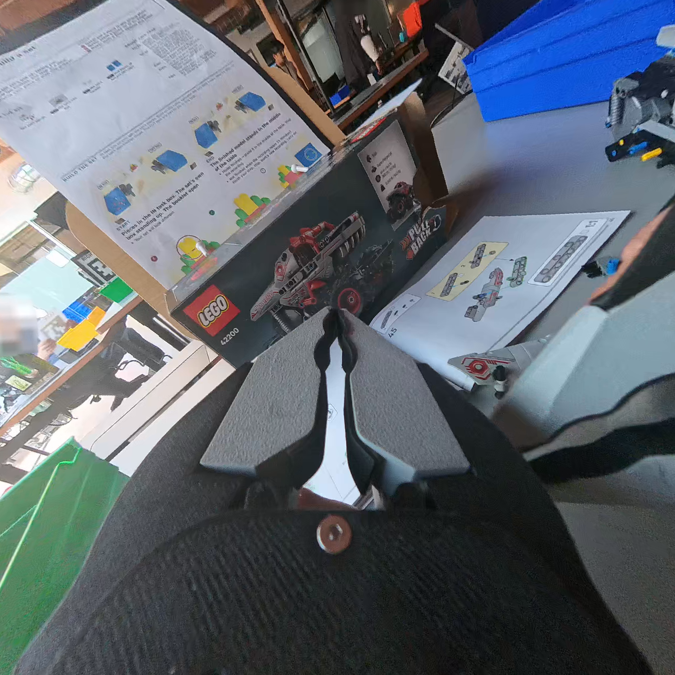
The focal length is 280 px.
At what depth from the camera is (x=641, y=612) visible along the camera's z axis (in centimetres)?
10.4

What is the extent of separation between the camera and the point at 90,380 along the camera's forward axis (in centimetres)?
158.5

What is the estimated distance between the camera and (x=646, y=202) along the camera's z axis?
219 mm

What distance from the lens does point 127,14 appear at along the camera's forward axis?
37.7 centimetres

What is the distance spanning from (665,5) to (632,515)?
0.429 meters

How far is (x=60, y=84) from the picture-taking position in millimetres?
343

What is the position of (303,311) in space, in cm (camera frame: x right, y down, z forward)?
(-3.1, -2.4, 25.9)

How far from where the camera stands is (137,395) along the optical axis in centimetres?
54.3

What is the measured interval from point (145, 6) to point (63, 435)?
3644mm

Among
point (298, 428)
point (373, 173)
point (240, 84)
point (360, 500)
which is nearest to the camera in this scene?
point (298, 428)

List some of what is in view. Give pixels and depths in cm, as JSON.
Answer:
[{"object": "dark Lego box", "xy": [310, 263], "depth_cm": 24.8}, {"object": "partly built grey model", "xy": [643, 116], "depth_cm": 23.2}, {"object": "blue bin", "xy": [570, 62], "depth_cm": 34.4}, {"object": "open booklet", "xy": [493, 277], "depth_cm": 25.2}, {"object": "printed sheet", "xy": [146, 128], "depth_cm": 34.0}]

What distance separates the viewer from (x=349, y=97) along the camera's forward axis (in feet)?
11.624

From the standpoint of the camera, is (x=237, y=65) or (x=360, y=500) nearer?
(x=360, y=500)

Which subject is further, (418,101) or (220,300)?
(418,101)

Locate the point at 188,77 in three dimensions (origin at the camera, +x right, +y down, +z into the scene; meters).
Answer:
(-0.189, -0.331, 0.360)

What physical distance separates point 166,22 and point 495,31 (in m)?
3.503

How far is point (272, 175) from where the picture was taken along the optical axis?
14.44 inches

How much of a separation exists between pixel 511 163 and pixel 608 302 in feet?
1.297
